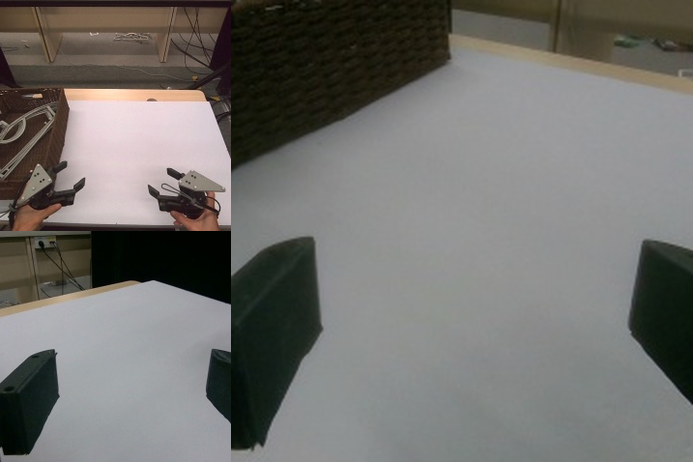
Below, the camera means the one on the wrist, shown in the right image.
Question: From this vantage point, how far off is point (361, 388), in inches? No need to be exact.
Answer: 8 inches.

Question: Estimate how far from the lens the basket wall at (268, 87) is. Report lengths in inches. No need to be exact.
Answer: 14 inches.

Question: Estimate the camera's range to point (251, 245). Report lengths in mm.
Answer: 280 millimetres.

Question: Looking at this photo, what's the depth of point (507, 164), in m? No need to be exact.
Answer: 0.34 metres.

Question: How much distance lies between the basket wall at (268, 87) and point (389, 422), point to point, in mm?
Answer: 300 millimetres.

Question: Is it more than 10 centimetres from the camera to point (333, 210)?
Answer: Yes.

